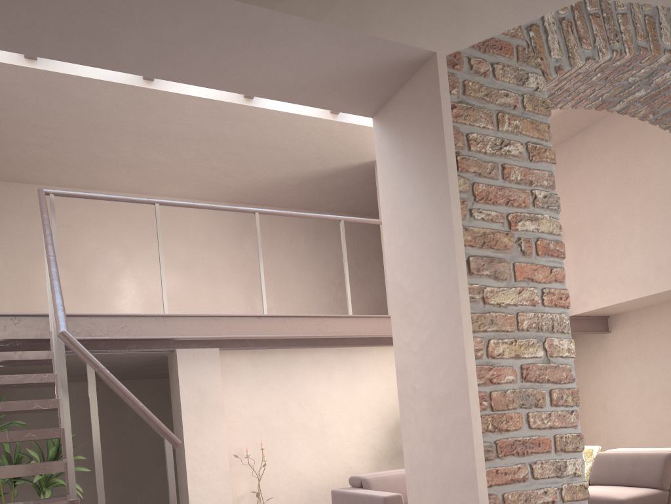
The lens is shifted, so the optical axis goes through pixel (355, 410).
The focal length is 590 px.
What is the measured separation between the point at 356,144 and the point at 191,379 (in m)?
3.24

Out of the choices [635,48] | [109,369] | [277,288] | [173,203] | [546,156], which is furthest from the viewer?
[277,288]

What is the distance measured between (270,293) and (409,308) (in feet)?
21.0

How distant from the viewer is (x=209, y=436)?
557 centimetres

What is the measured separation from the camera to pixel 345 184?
7.64 metres

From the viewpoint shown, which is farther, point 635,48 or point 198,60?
point 635,48

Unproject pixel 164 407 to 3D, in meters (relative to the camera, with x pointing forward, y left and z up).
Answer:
(7.91, 2.54, 0.05)

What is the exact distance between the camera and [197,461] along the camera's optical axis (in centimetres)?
551

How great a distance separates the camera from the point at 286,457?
240 inches

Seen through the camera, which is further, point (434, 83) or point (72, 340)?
point (72, 340)

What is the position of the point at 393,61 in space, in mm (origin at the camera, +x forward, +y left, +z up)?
(1754, -112, 1031)

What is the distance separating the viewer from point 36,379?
3750 millimetres

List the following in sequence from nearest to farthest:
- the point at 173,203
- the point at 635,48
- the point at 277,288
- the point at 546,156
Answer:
the point at 546,156 < the point at 635,48 < the point at 173,203 < the point at 277,288

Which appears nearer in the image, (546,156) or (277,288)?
(546,156)

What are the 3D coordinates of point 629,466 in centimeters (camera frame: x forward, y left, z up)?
(544, -251, -51)

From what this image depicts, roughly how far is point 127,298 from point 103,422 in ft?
5.25

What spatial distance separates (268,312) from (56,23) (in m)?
6.60

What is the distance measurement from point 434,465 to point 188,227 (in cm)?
670

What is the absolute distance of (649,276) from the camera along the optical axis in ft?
20.1

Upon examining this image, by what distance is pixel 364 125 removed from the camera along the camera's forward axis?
243 inches

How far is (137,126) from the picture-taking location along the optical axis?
19.0 feet

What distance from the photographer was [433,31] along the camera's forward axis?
1727mm

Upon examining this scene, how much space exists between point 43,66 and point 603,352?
6.60m
